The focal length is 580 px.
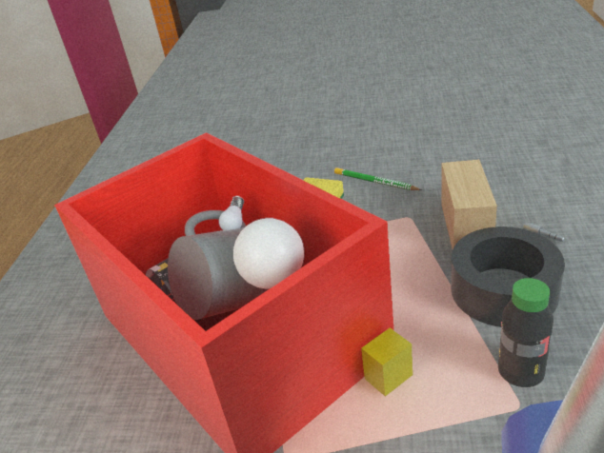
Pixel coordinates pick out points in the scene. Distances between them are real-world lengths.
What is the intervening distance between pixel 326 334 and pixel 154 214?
0.949ft

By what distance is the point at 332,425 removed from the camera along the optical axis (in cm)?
55.5

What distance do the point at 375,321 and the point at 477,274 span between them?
0.135 m

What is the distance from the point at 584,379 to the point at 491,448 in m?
0.260

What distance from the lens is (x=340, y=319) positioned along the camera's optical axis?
1.738 ft

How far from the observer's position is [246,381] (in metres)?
0.475

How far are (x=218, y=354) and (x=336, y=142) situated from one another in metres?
0.631

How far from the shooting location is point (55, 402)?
62.3 cm

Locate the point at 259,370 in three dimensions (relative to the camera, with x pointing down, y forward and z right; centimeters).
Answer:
(11.9, 48.1, -3.5)

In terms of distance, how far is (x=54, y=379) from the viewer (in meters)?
0.650

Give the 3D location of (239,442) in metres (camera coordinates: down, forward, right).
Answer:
(0.185, 0.500, -0.054)

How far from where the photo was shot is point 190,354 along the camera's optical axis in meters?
0.464

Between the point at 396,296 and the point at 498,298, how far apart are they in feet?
0.400

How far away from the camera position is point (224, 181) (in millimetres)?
719

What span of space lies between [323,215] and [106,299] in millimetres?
273

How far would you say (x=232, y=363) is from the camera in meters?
0.455

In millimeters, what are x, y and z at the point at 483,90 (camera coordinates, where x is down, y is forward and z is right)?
(-253, 1093, 338)

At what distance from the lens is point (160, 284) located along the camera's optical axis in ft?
2.077
